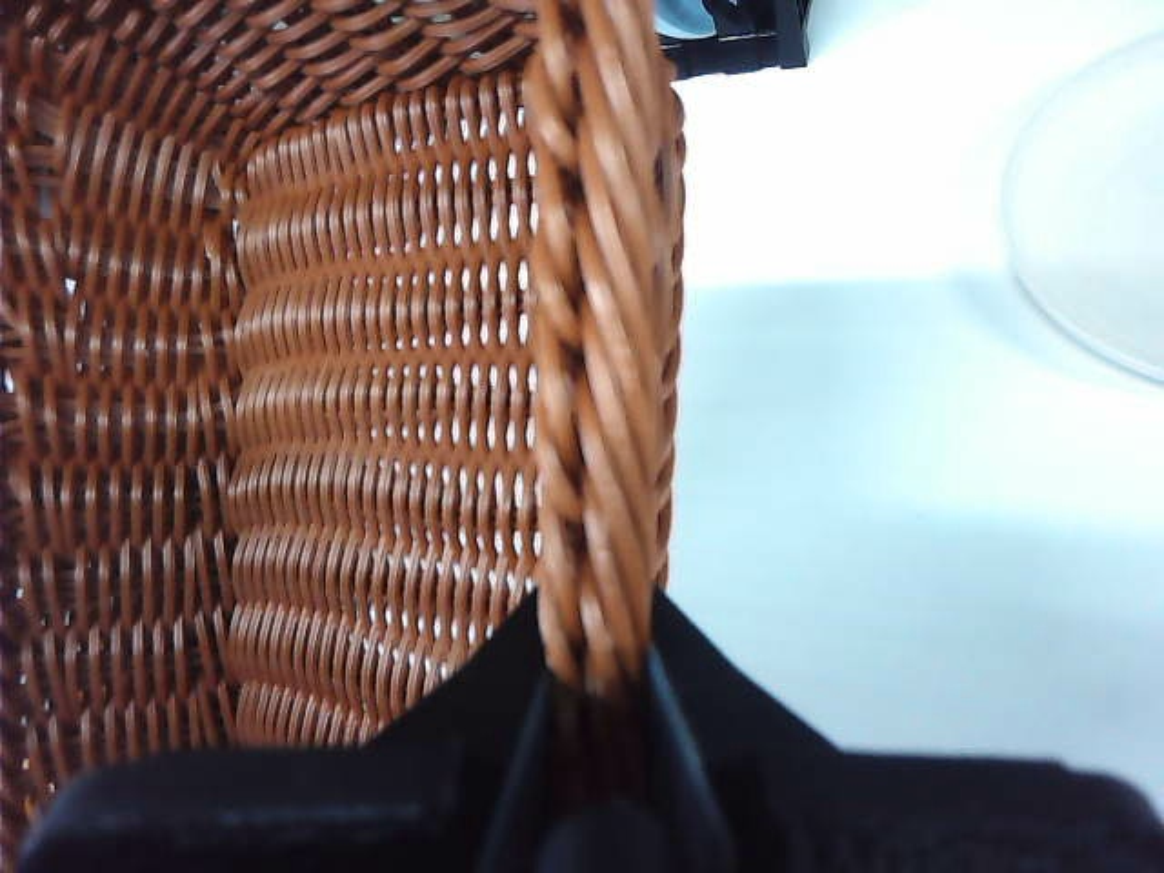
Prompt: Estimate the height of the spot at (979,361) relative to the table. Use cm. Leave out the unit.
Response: 0.0

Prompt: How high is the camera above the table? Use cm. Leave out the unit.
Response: 35.5

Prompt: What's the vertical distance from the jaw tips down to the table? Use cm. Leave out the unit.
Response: 23.9

